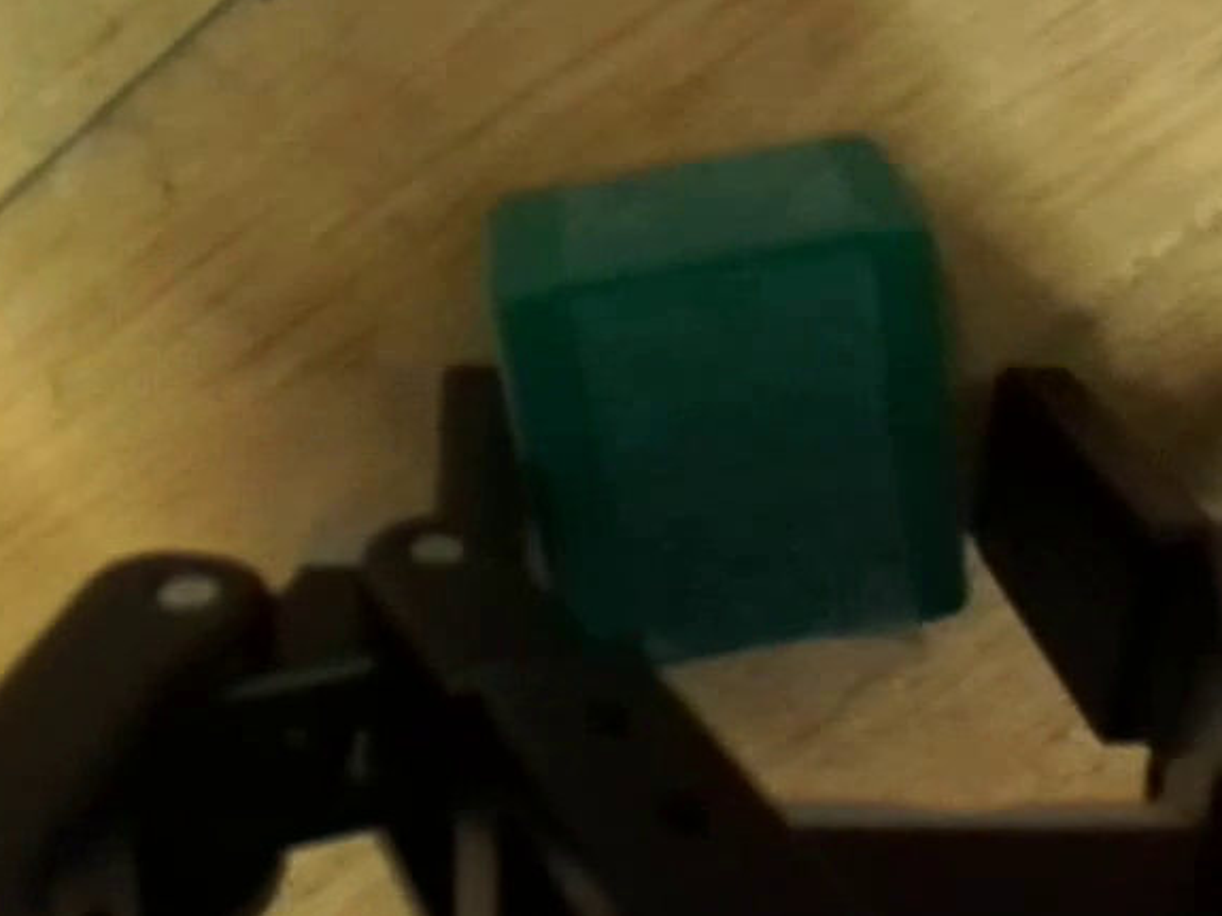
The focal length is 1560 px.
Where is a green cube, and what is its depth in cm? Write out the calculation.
Location: (736, 440)
Opposite edges: (692, 162), (776, 641)
Size in pixels = sqrt((776 - 692)**2 + (641 - 162)**2) = 486 px
True size ~ 4.9 cm
Depth = focal length * true size / size in pixels = 1560 * 4.9 / 486 = 15.7 cm
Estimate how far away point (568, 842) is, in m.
0.09
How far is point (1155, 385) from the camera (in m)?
0.17
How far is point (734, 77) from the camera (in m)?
0.16
